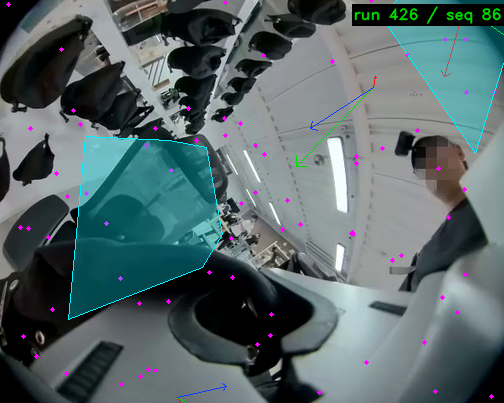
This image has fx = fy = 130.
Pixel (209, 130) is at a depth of 4.79 m.
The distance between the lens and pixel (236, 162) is 5.72 m.
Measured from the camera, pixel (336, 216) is 2.64 m away.
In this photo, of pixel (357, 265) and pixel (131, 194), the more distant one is pixel (357, 265).
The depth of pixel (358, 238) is 2.10 m.
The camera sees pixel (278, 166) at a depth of 3.70 m.
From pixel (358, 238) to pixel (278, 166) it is 2.75 m.
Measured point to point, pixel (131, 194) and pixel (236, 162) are 5.60 m apart.
